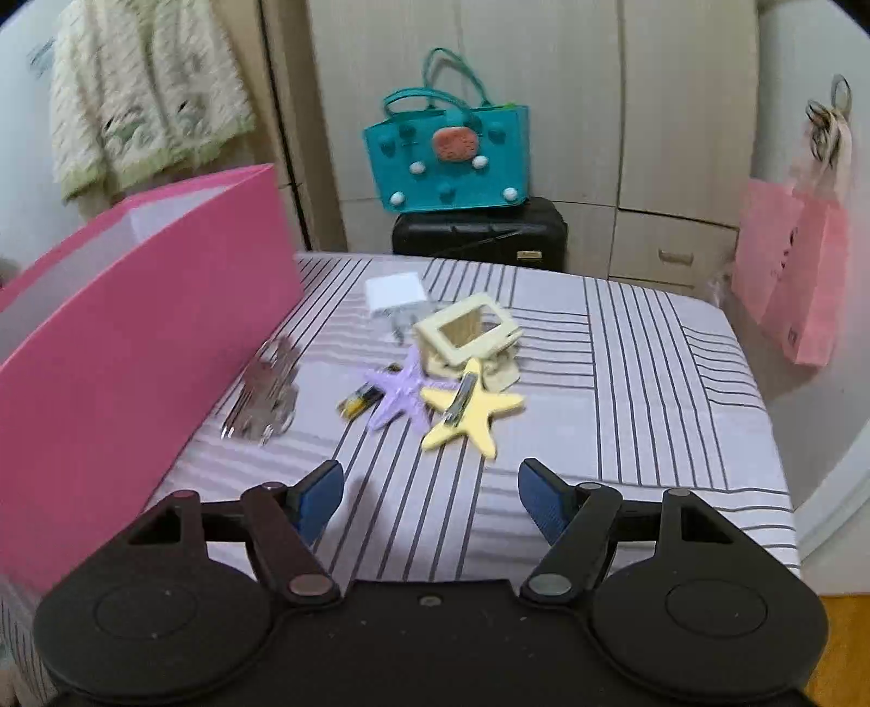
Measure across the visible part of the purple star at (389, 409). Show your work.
Physical span ≈ 4.3 cm
Endpoints: (370, 430), (423, 372)
Apparent span = √((423 − 370)² + (430 − 372)²) = 79 px
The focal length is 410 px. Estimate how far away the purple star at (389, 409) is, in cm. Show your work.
Distance = focal length × physical span / apparent span = 410 × 4.3 / 79 = 22.3 cm
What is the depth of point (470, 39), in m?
0.66
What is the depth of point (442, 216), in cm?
78.7
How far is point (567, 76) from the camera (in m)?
0.67
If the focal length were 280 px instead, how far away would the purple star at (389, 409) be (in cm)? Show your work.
Distance = focal length × physical span / apparent span = 280 × 4.3 / 79 = 15.2 cm
